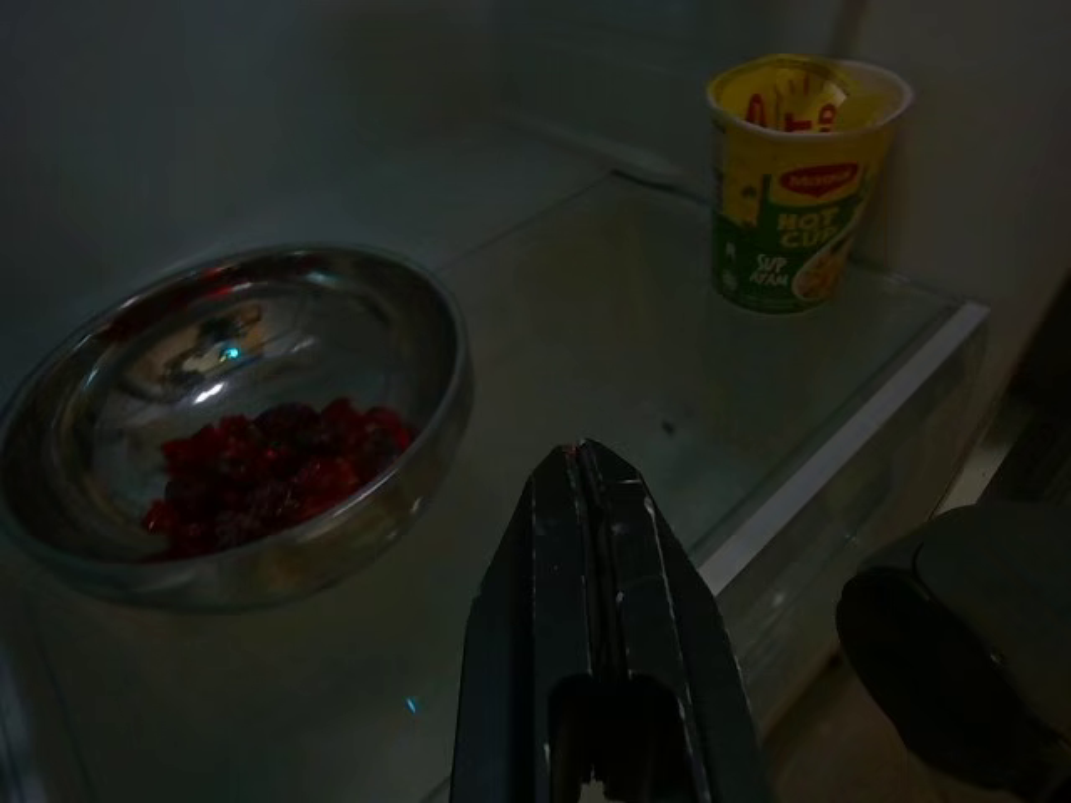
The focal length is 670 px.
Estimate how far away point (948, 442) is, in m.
0.42
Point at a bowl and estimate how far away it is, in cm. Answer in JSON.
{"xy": [251, 333], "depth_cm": 29.8}
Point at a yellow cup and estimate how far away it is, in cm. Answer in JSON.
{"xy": [772, 216], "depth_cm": 30.8}
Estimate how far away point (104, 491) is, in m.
0.25
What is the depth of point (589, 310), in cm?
38.6
